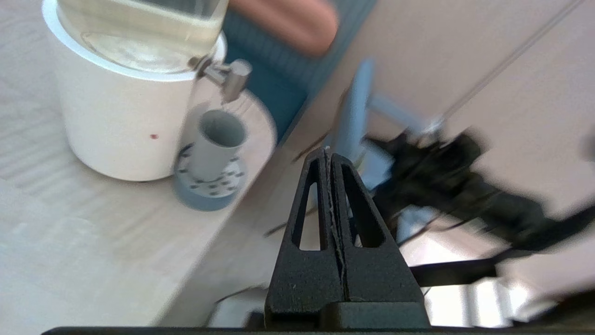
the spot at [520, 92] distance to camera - 119 cm
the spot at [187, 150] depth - 53 cm
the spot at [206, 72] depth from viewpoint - 41 cm
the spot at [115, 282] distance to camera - 43 cm
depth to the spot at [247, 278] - 128 cm
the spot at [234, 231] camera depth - 138 cm
